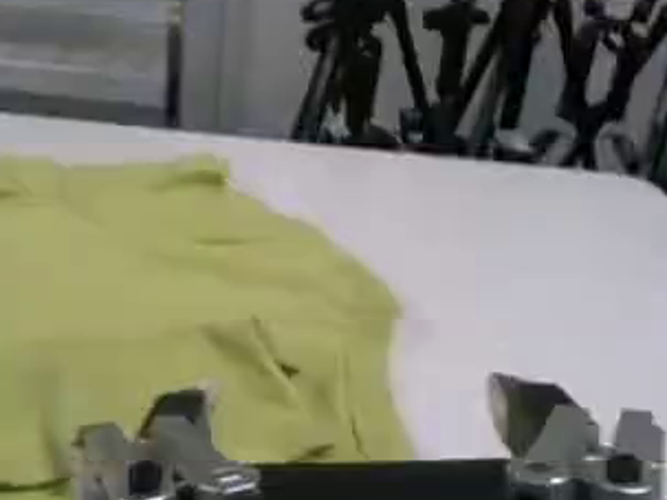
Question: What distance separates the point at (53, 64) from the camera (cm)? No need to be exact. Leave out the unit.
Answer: 98

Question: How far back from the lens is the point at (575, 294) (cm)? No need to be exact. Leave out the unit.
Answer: 40

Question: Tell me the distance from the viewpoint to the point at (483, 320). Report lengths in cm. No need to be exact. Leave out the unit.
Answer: 36

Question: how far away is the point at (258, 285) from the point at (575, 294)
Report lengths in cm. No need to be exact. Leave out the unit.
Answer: 17

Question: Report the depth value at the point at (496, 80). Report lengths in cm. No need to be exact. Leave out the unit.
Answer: 113

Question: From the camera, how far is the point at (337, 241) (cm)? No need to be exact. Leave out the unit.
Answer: 42

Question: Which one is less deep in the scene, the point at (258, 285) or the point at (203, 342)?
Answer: point at (203, 342)

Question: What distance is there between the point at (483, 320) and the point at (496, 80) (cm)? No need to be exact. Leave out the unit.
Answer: 85

